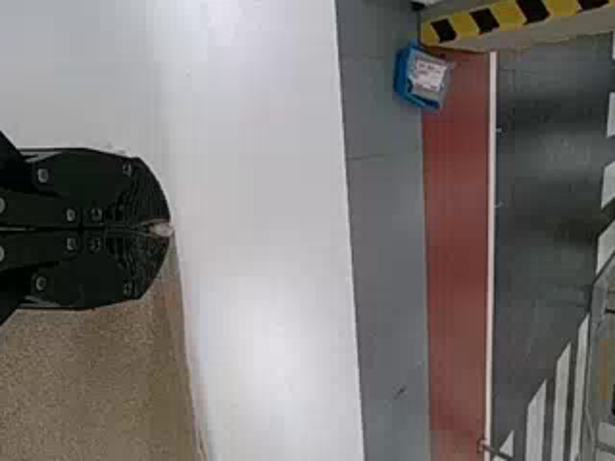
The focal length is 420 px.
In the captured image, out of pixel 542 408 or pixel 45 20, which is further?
pixel 542 408

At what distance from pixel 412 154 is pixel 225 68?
1.80 meters

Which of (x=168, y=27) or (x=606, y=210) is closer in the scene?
(x=168, y=27)

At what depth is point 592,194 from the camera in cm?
508.9

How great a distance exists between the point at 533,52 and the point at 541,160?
0.89 meters

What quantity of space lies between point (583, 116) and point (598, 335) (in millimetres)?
3408

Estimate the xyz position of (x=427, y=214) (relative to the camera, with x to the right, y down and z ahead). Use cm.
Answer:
(63.2, -8.7, 219.4)

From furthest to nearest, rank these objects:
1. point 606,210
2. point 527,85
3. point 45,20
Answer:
point 606,210 → point 527,85 → point 45,20

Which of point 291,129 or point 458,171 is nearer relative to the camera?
point 291,129

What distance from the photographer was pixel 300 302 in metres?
0.43

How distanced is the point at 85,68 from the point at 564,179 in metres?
4.68

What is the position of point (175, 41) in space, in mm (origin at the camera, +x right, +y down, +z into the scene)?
(-99, -142, 310)

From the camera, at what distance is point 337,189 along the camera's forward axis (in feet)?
1.47

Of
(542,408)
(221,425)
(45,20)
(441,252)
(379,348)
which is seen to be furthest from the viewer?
(542,408)

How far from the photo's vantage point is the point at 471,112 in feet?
8.07

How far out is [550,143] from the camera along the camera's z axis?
11.896ft

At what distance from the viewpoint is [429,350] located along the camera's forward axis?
2.38 metres

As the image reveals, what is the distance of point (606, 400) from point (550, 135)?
18.690 ft

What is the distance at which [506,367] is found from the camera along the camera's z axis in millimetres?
3396

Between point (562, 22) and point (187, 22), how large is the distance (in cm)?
207.3

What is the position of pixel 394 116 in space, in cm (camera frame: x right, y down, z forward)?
(39.7, -52.1, 189.0)

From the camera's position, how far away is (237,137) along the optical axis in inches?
13.98

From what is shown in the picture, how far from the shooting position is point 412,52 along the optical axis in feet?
5.92
